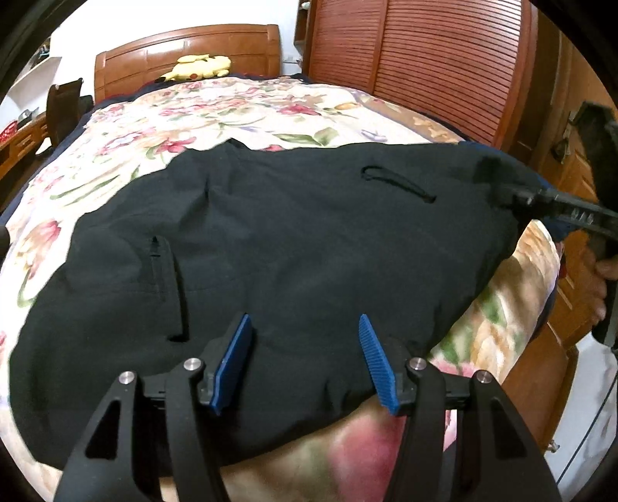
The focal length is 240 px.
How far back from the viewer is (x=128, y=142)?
0.43 meters

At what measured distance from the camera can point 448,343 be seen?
0.14 metres

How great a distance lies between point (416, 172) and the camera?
21.1cm

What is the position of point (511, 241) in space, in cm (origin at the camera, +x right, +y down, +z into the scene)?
(18.1, -1.3, 15.2)

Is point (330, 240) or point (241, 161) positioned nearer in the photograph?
point (330, 240)

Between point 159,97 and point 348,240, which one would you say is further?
point 159,97

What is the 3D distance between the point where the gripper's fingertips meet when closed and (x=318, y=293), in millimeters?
16

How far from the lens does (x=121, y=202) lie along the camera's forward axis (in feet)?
0.61

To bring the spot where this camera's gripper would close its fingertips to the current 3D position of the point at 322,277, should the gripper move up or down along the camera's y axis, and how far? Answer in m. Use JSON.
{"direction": "up", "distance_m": 0.022}

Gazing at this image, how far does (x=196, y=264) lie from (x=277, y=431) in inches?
4.56

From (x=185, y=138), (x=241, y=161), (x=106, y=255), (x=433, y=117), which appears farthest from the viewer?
(x=433, y=117)

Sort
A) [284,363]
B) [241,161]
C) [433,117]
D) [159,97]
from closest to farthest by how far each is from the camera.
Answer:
1. [284,363]
2. [241,161]
3. [433,117]
4. [159,97]

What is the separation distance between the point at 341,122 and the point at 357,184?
1.468 ft

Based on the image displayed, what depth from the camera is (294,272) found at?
0.485 feet

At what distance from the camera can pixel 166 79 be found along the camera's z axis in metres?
0.96

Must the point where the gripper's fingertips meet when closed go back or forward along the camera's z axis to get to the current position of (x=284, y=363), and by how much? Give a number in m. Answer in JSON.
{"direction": "back", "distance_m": 0.022}

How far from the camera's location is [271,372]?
0.10 metres

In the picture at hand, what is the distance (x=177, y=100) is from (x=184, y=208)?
3.757ft

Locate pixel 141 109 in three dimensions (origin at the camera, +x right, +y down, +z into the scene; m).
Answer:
(-0.799, -0.712, 0.770)

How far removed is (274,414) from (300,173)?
0.21 m

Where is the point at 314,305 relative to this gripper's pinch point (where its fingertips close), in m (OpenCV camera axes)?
(0.005, -0.007, 0.001)

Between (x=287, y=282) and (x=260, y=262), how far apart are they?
0.02 meters

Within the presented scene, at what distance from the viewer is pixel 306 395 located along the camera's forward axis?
98 mm

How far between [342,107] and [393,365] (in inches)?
31.38

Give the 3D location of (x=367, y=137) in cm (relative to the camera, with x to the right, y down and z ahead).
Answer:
(13.8, -27.5, 48.6)

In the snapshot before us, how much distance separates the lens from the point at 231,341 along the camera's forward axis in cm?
9.1

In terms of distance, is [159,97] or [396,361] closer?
[396,361]
